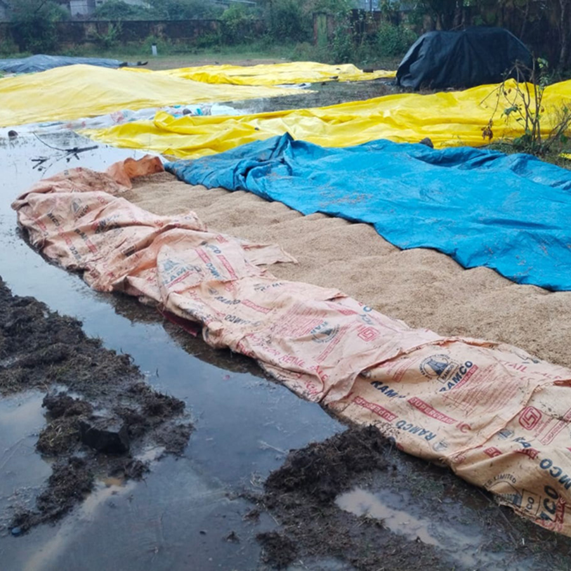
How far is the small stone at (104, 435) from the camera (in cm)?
240.6
